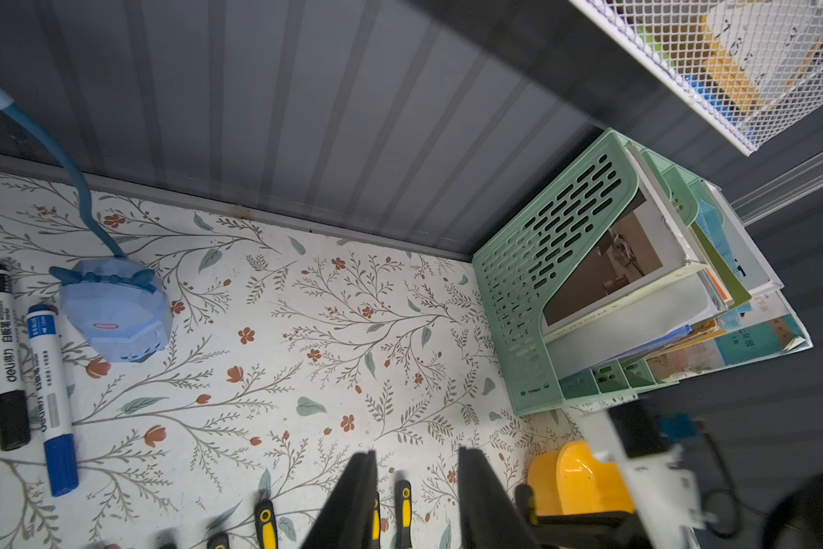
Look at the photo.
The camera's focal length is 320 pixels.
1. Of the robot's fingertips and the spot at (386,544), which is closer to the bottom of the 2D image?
the spot at (386,544)
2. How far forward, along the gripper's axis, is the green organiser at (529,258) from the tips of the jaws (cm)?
around 36.5 centimetres
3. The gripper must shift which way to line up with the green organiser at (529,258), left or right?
right
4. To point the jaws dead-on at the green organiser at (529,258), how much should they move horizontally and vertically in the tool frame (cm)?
16.8 centimetres to the right, 8.8 centimetres down
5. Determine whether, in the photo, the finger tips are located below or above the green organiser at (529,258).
below
